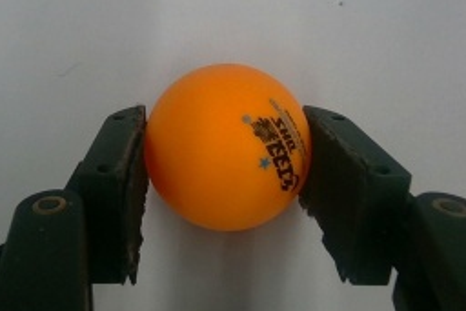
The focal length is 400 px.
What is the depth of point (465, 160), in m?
0.112
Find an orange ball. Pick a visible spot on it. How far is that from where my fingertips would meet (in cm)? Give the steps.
Where the fingertips would meet: at (223, 139), depth ≈ 11.4 cm
Orange ball: at (228, 131), depth ≈ 6.9 cm
Forward = object depth - fingertip depth = 6.9 - 11.4 = -4.5 cm
Right of the fingertips ≈ -0.3 cm
Down from the fingertips ≈ -0.4 cm
Distance = sqrt(forward^2 + right^2 + down^2) = sqrt((-4.5)^2 + (-0.3)^2 + (-0.4)^2) = 4.5 cm
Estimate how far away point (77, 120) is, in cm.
12.5
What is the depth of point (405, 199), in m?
0.065
